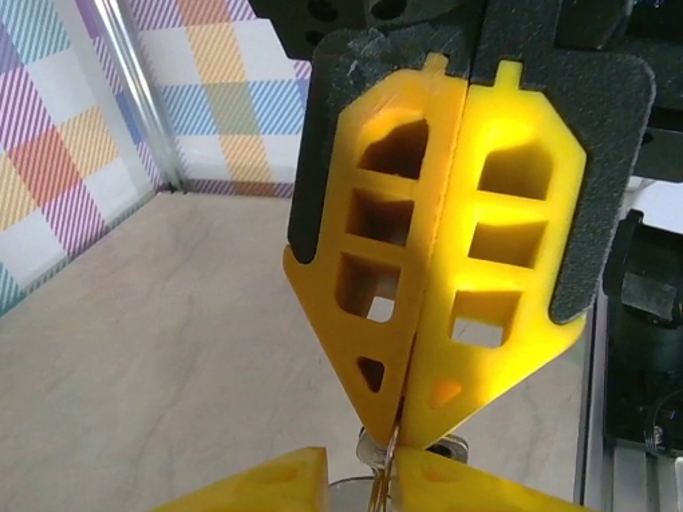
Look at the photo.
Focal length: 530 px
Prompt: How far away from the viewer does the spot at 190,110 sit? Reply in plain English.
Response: The spot at 190,110 sits about 91.7 cm away.

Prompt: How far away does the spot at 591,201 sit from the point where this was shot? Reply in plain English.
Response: I'd say 7.7 cm.

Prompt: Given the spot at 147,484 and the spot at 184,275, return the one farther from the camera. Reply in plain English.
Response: It would be the spot at 184,275.

